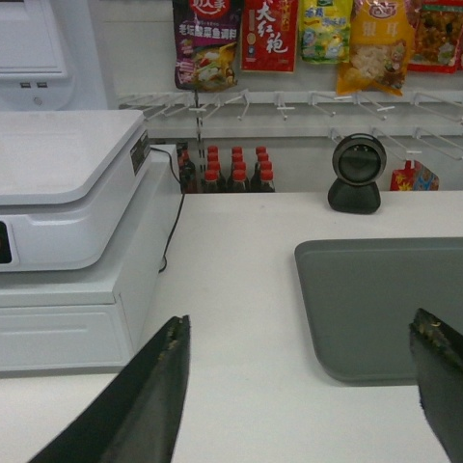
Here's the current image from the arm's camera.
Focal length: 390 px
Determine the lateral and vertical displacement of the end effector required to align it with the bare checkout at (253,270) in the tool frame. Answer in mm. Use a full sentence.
The gripper should go 18 mm to the left and 244 mm down.
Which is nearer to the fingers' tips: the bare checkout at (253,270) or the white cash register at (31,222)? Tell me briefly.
Looks like the white cash register.
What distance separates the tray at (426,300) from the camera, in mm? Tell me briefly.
Close to 486 mm.
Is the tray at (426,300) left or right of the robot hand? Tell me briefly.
Right, that's it.
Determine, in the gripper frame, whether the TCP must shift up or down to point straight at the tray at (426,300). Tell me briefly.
The gripper should go down.
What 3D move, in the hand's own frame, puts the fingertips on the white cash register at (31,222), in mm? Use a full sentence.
Go 189 mm to the left, 74 mm down and 199 mm forward.
